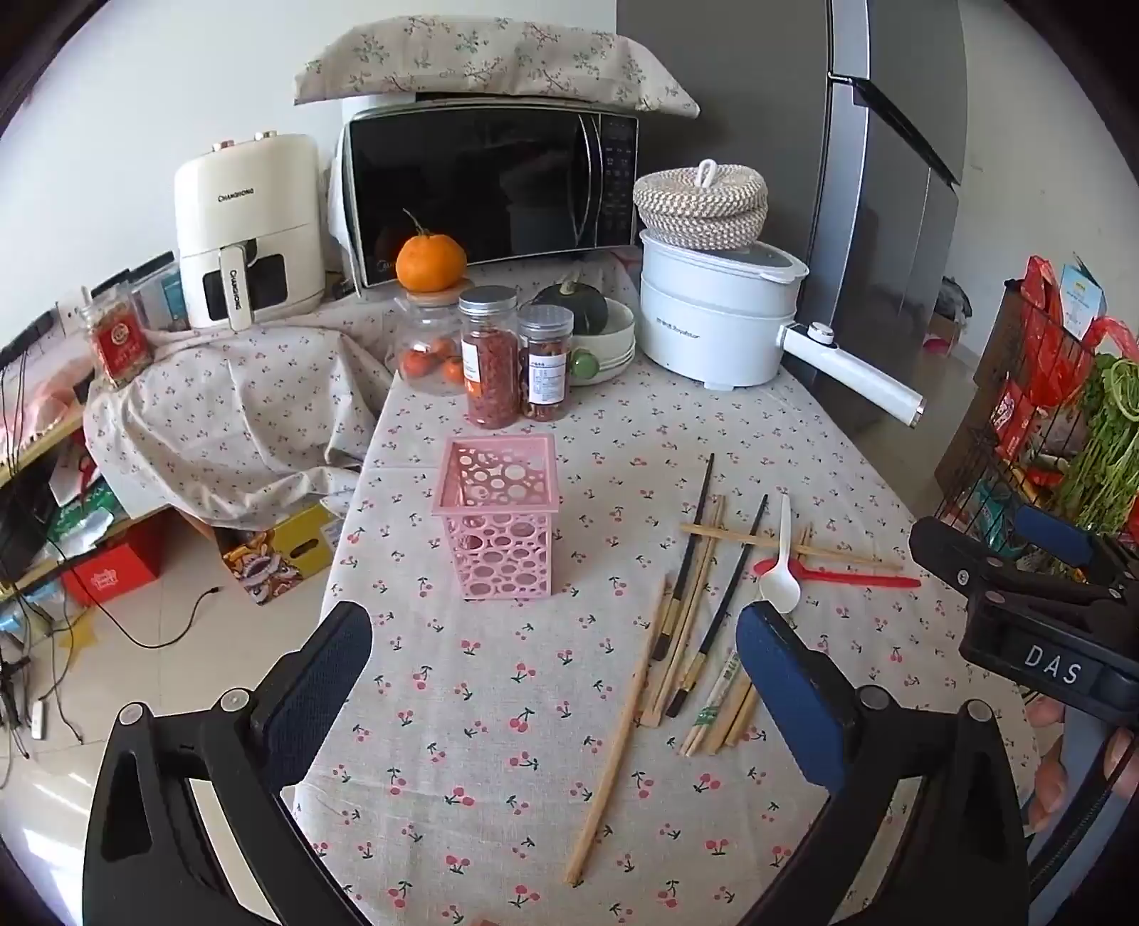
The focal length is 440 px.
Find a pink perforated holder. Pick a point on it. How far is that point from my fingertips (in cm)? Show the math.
Where the fingertips would meet: at (555, 594), depth ≈ 13.1 cm
Pink perforated holder: at (496, 493), depth ≈ 33.8 cm
Ahead = object depth − fingertip depth = 33.8 − 13.1 = 20.7 cm
Right of the fingertips ≈ -4.7 cm
Down from the fingertips ≈ -2.5 cm
Distance = √(ahead² + right² + down²) = √(20.7² + (-4.7)² + (-2.5)²) = 21.4 cm
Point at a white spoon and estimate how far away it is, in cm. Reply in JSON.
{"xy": [777, 586], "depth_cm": 31.4}
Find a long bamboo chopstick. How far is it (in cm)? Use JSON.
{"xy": [618, 741], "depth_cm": 23.7}
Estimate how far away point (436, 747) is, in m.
0.232
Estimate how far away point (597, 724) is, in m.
0.249
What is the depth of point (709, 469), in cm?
43.5
